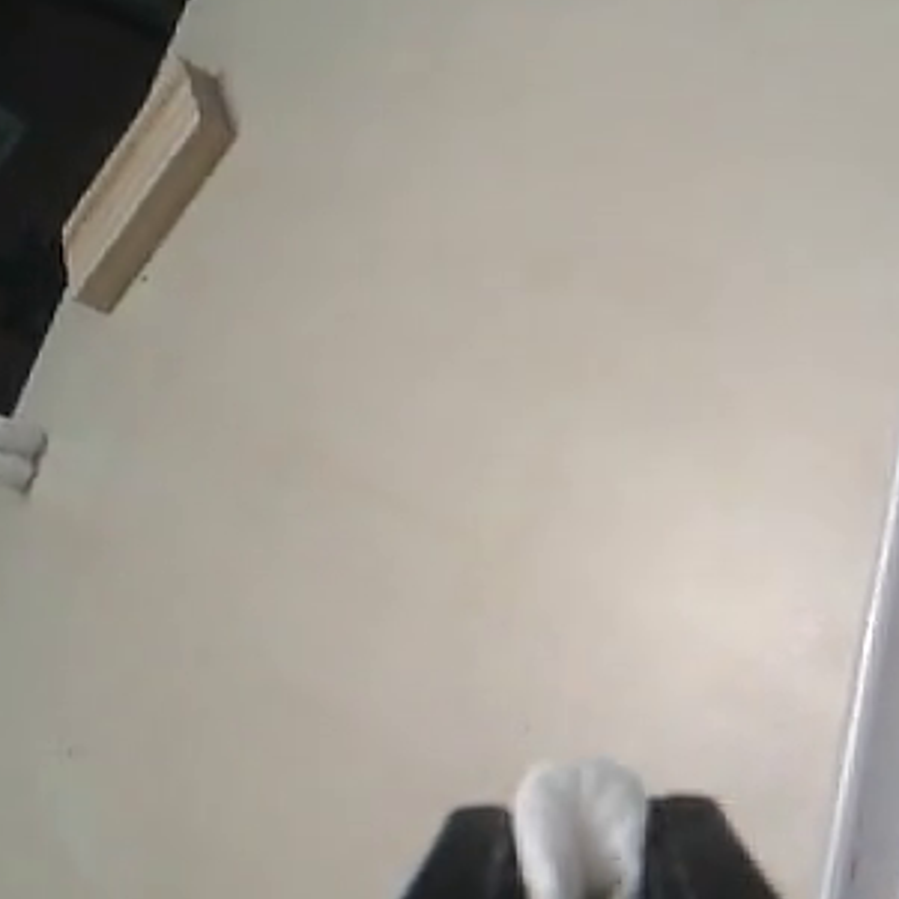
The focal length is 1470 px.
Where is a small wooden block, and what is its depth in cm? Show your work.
Position in the image: (177, 138)
Edges: (79, 297), (212, 78)
Size in pixels = √((212 − 79)² + (297 − 78)²) = 256 px
True size ≈ 11.8 cm
Distance from the camera = focal length × true size ÷ size in pixels = 1470 × 11.8 ÷ 256 = 67.8 cm
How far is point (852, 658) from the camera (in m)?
0.328
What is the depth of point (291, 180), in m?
0.594
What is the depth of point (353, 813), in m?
0.446
